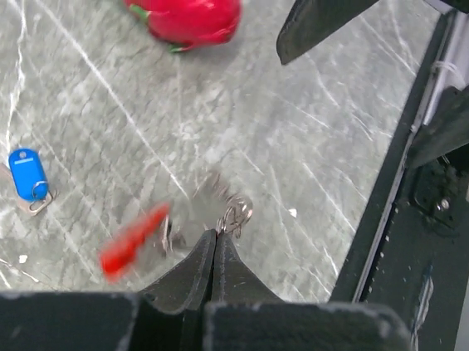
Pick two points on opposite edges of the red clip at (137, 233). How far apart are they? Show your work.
True size ≈ 7.8 cm
Endpoints: (104, 271), (165, 203)
Size in the image = √((165 − 104)² + (271 − 203)²) = 91 px
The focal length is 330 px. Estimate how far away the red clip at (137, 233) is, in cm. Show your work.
Depth = focal length × true size / size in the image = 330 × 7.8 / 91 = 28.3 cm
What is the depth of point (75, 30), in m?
0.318
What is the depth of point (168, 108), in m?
0.325
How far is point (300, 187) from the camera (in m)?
0.346
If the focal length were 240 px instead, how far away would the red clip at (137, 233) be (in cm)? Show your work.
Depth = focal length × true size / size in the image = 240 × 7.8 / 91 = 20.6 cm
